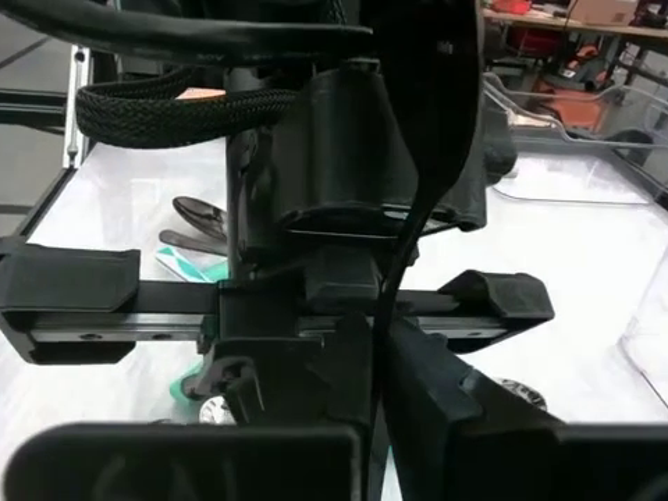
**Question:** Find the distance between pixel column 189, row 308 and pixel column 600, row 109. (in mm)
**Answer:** Around 3391 millimetres, point to point.

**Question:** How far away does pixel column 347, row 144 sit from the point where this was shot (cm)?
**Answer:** Maybe 11.1 centimetres.

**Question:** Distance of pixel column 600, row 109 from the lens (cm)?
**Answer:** Somewhere near 288.9 centimetres.

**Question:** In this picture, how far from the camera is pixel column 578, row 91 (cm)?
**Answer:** It's about 287.5 centimetres away.

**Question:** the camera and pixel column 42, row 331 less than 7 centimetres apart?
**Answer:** No.

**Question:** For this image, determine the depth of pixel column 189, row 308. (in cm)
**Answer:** Pixel column 189, row 308 sits about 13.5 centimetres away.

